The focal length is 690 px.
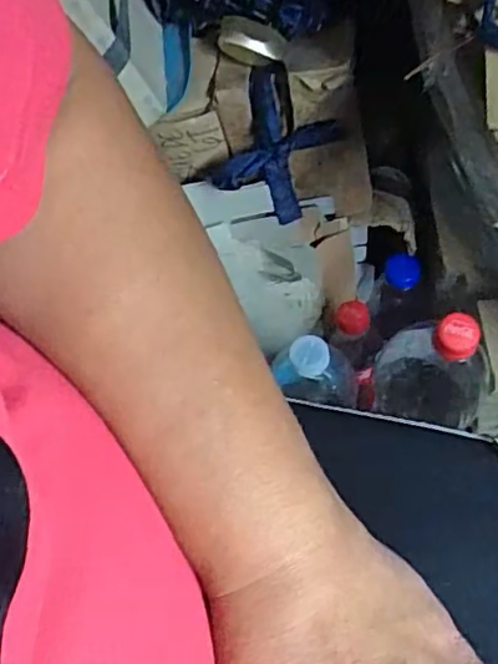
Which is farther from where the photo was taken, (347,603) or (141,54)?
(141,54)

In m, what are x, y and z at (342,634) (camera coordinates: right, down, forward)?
(0.031, 0.099, 0.224)

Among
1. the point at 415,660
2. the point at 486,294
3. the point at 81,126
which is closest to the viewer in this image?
the point at 415,660

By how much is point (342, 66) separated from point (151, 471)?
367 millimetres

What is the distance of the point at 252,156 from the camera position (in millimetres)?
539

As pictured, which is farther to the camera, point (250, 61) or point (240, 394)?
point (250, 61)

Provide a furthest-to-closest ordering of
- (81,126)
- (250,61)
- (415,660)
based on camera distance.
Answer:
(250,61) > (81,126) > (415,660)

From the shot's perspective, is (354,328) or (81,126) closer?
(81,126)

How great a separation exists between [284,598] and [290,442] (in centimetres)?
5.1

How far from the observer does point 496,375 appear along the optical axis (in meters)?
0.55

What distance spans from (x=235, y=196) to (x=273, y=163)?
0.04 meters

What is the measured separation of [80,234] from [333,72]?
1.069 ft

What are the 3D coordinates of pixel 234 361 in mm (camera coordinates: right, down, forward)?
(-5, 11, 246)

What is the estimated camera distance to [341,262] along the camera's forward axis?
64.2 cm

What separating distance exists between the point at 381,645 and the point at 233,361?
107 mm

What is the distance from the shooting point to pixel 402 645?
0.23 meters

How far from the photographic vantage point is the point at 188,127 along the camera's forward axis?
543mm

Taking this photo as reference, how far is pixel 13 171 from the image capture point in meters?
0.21

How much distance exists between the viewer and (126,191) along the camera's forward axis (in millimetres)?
248

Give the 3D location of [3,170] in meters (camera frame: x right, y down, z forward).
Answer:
(-0.073, -0.048, 0.211)

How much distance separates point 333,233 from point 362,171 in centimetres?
6.4

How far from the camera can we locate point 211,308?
0.25 metres

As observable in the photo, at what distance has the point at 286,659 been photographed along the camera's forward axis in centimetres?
22.2
